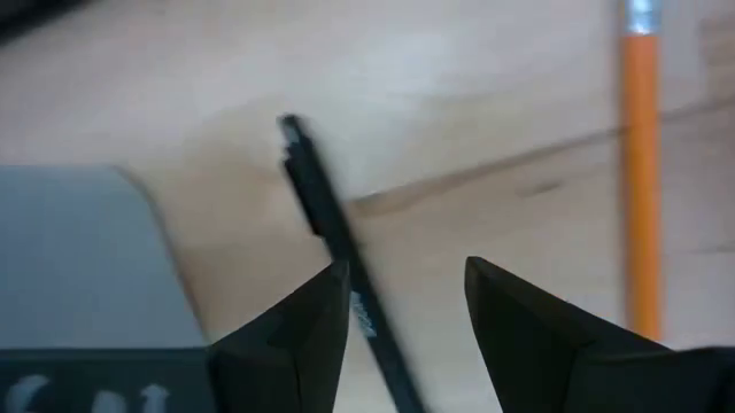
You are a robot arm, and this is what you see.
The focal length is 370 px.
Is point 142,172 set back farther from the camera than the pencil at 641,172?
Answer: yes
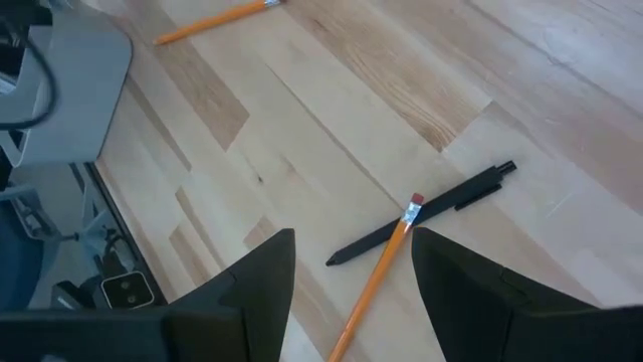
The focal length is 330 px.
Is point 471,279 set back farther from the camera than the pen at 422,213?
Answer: no
